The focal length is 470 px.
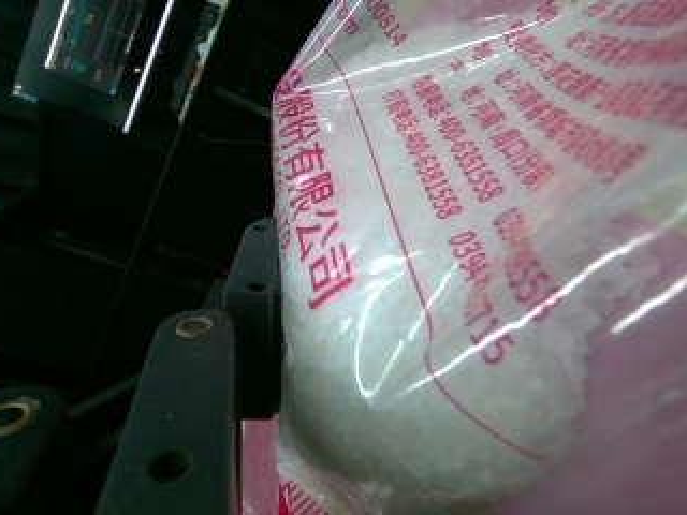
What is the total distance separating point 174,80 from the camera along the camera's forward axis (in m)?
1.501

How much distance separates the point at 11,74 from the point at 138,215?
0.710 meters

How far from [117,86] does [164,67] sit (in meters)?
0.160

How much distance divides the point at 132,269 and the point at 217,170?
0.658 meters

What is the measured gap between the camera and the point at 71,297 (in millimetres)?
1496

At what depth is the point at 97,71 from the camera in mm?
1409

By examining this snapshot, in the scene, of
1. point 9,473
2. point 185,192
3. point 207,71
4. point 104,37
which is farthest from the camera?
point 185,192

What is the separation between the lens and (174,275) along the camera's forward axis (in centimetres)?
183.6

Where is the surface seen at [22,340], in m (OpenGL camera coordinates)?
(-1.068, -0.275, -1.491)

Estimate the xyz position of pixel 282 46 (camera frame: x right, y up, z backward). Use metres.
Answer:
(-0.216, 0.741, -1.621)

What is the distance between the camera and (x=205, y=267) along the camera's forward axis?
6.129ft

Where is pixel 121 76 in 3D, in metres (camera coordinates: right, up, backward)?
(-0.699, 0.570, -1.426)

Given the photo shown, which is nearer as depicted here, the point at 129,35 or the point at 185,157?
the point at 185,157

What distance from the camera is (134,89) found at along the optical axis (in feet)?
4.746

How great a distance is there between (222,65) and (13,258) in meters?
0.949

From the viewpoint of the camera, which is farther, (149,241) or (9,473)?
(149,241)

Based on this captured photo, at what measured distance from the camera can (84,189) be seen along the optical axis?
1.714 meters

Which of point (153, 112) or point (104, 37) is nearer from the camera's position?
point (104, 37)

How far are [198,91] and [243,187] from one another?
76.5 cm

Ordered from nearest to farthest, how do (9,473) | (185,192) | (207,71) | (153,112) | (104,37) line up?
(9,473), (207,71), (104,37), (153,112), (185,192)

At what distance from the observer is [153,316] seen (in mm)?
1534

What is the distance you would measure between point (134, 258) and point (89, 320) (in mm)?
500

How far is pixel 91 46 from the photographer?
1.380 m
